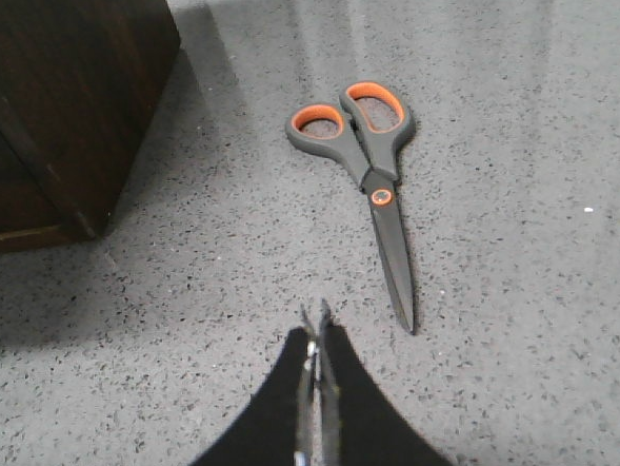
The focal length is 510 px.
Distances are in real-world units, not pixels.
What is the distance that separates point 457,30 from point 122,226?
11.64 inches

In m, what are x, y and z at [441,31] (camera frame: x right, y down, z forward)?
(0.106, -0.163, 0.414)

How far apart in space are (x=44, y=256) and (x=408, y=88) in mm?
259

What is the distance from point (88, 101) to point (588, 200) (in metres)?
0.275

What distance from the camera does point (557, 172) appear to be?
0.907ft

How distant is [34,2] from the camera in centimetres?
25.3

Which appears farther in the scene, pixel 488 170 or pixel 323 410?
pixel 488 170

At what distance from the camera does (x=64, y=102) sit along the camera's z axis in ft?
0.892

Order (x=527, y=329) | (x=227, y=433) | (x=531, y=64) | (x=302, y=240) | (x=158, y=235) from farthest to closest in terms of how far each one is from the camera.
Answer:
(x=531, y=64), (x=158, y=235), (x=302, y=240), (x=527, y=329), (x=227, y=433)

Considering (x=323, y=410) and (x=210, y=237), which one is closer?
(x=323, y=410)

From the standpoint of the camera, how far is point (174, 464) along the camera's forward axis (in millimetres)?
203

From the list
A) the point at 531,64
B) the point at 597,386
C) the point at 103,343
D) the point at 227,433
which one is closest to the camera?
the point at 227,433

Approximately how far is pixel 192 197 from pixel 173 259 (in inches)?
2.02

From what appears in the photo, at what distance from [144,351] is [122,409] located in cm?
2.8

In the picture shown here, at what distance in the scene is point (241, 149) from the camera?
0.347 meters

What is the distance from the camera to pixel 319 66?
16.12 inches

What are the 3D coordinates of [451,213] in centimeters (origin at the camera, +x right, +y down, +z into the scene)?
(7.4, -1.0, 27.0)

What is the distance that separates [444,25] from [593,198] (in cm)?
22.3

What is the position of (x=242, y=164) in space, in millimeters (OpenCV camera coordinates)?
(-44, -44, 334)

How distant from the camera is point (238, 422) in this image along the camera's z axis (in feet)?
0.252

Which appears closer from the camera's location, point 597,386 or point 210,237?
point 597,386

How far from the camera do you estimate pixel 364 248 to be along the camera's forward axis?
26.4cm

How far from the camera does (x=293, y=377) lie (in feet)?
0.295
